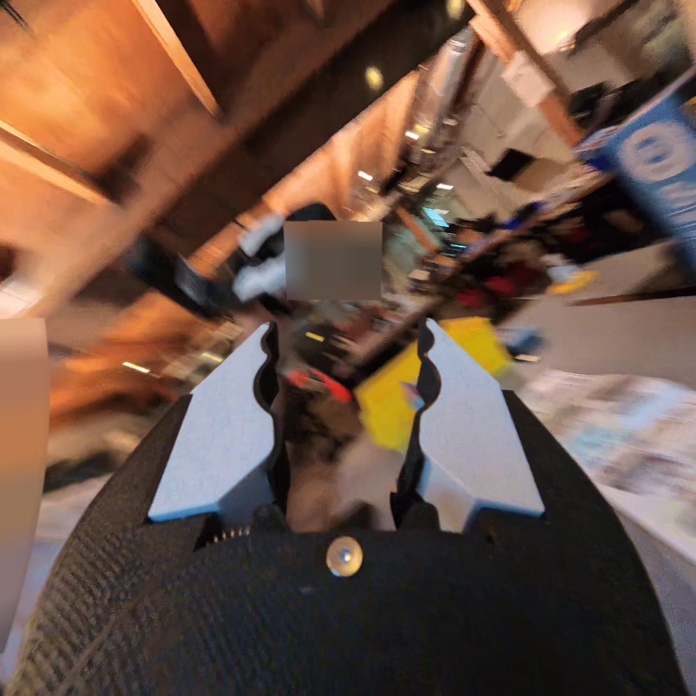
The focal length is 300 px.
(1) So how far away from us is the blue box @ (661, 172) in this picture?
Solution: Depth: 0.23m.
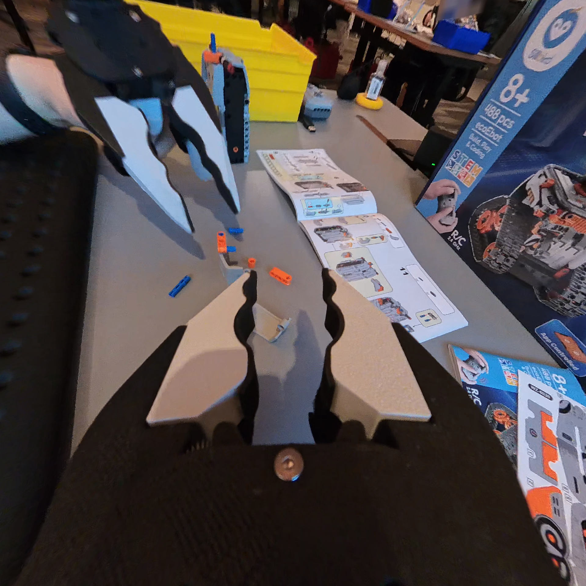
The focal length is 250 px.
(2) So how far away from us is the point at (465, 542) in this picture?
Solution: Depth: 0.04m.
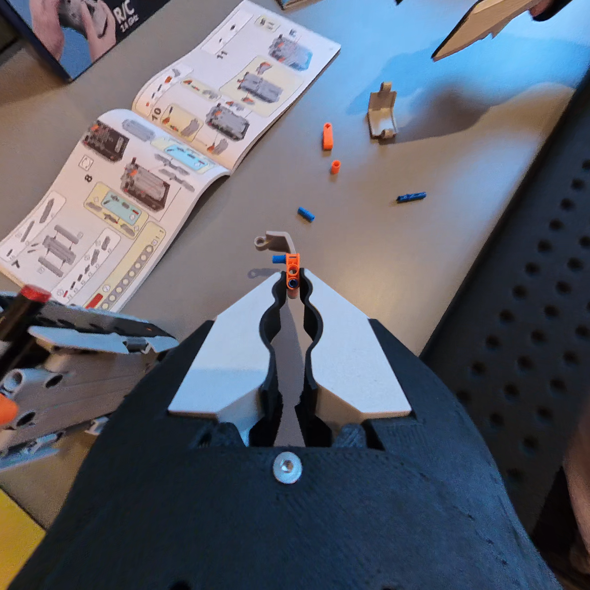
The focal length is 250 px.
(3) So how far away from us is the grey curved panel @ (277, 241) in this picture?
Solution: Depth: 0.16m.
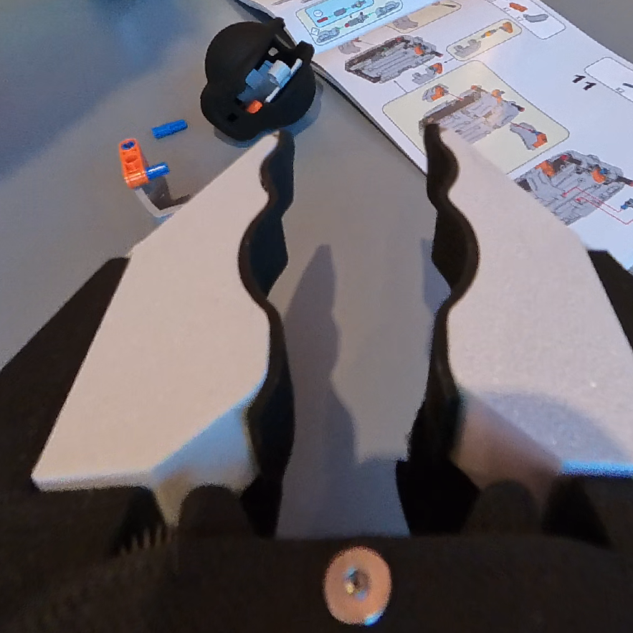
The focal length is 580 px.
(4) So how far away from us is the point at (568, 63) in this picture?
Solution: Depth: 0.25m.
